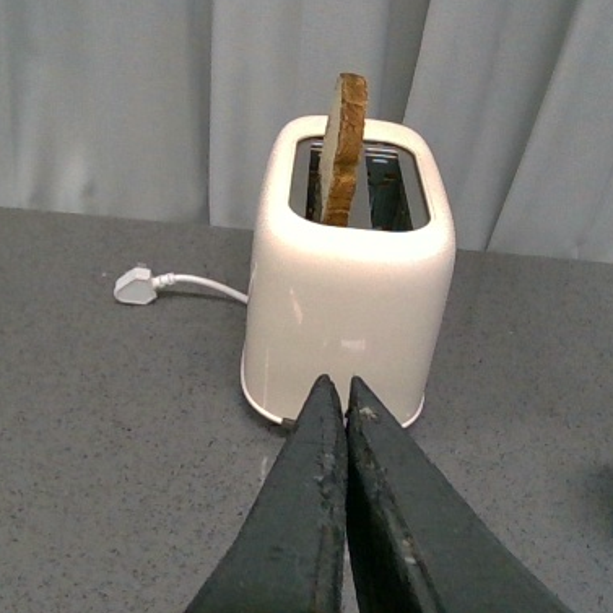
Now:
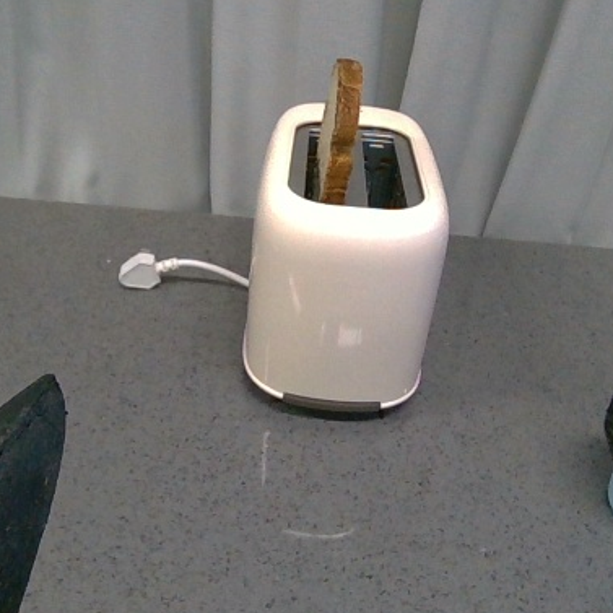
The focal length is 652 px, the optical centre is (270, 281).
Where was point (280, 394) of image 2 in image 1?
[279, 419]
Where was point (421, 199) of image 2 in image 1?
[427, 219]
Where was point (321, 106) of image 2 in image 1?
[323, 119]
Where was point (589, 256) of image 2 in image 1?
[596, 271]
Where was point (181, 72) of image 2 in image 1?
[179, 80]
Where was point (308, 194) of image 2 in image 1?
[309, 211]
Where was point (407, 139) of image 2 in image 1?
[412, 154]
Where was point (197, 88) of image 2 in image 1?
[196, 97]
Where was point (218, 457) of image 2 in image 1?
[214, 485]
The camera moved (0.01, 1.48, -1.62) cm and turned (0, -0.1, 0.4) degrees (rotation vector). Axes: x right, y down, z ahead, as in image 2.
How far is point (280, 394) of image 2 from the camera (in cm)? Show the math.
Match in image 1: (279, 419)
Lens distortion: small
With the camera's turn undone = (279, 419) rotated by (0, 0.1, -0.4) degrees = (281, 419)
Disparity in y = 419 - 394 = 25 px
Pixels from centre = 419 - 281 = 138 px
Depth = (focal length * move down - pixels from centre * move ahead) / disparity = (652 * 1.48 - 138 * (-1.62)) / 25 = (964.96 - (-223.56)) / 25 = 1188.52 / 25 = 47.5 cm
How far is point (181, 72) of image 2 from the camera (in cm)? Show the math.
Match in image 1: (179, 80)
Lens distortion: small
With the camera's turn undone = (179, 80) rotated by (0, 0.1, -0.4) degrees = (179, 81)
Disparity in y = 81 - 72 = 9 px, too small to triangulate
Depth by eye: about 65.6 cm
